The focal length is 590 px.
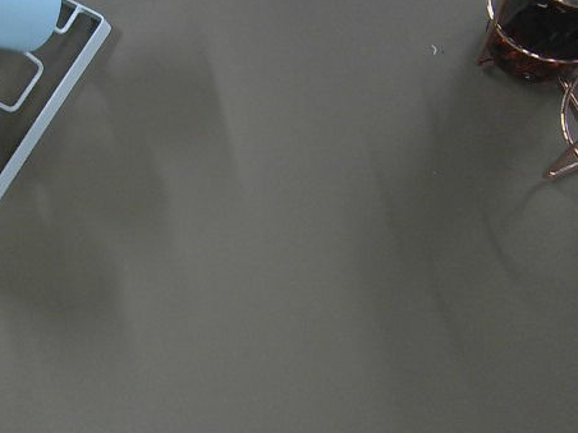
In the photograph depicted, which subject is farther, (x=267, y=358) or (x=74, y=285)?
(x=74, y=285)

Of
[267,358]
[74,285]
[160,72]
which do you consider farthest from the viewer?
[160,72]

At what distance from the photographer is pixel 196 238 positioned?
1.351 feet

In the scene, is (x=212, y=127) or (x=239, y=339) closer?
(x=239, y=339)

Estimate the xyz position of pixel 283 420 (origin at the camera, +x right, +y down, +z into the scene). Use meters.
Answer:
(-0.004, 0.129, 0.380)

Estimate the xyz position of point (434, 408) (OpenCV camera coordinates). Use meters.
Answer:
(0.088, 0.117, 0.372)

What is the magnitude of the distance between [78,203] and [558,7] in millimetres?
330

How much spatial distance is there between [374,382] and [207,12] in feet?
0.962

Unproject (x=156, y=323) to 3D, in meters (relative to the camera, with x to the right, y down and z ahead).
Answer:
(-0.090, 0.073, 0.403)

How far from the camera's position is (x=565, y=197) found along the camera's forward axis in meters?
0.389

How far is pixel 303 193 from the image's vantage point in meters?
0.410

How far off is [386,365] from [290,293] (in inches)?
2.97

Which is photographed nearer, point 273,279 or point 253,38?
point 273,279

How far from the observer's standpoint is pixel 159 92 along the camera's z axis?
1.442 feet

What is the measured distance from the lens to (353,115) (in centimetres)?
41.7

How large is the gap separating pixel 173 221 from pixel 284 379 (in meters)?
0.132

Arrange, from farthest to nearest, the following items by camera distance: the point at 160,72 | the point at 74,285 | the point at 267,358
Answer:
the point at 160,72, the point at 74,285, the point at 267,358

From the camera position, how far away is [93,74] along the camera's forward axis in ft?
1.477

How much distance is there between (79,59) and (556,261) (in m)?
0.365

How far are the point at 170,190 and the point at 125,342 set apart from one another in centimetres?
11.0

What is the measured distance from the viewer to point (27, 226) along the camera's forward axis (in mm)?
430

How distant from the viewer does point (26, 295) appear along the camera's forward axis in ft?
1.372

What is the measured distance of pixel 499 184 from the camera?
395 mm
